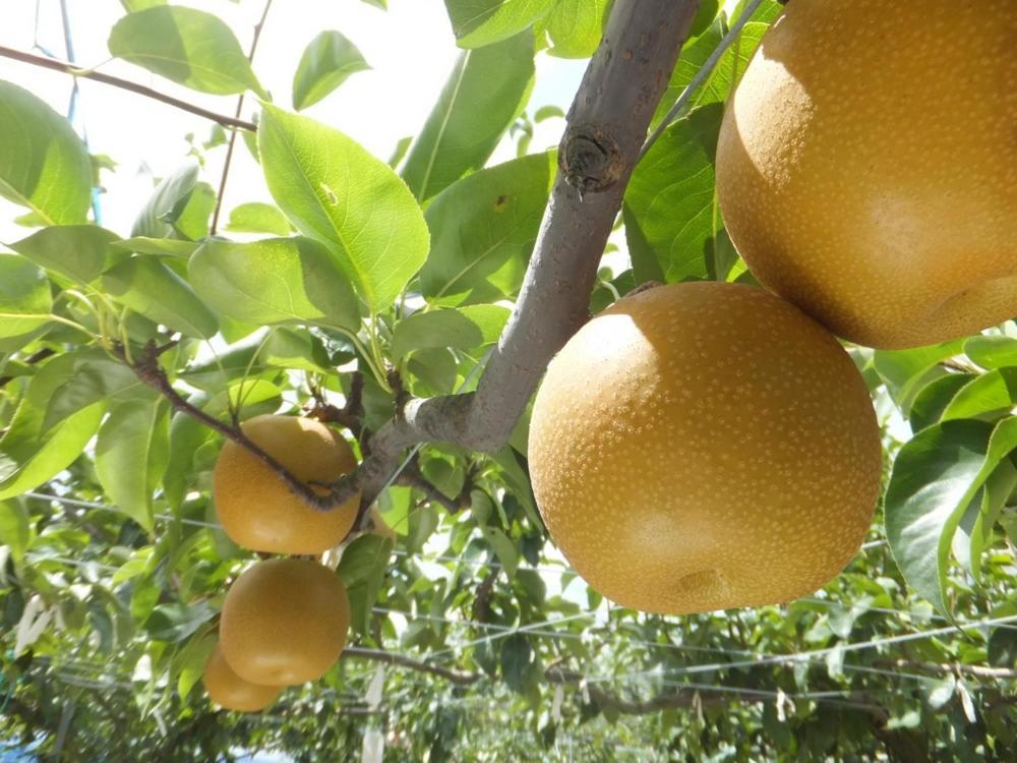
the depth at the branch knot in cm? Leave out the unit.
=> 28.7
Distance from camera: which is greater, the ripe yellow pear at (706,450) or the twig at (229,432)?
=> twig
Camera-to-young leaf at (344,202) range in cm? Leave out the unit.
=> 40.1
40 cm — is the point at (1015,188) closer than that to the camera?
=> yes
